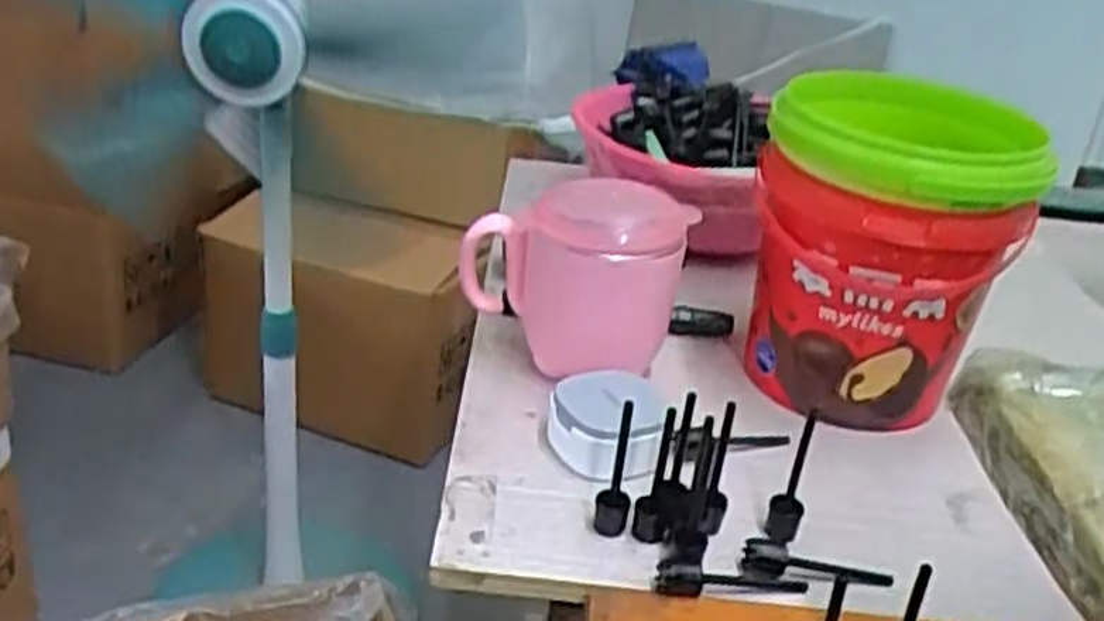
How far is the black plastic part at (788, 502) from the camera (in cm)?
45.2
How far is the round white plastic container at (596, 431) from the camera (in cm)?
50.1
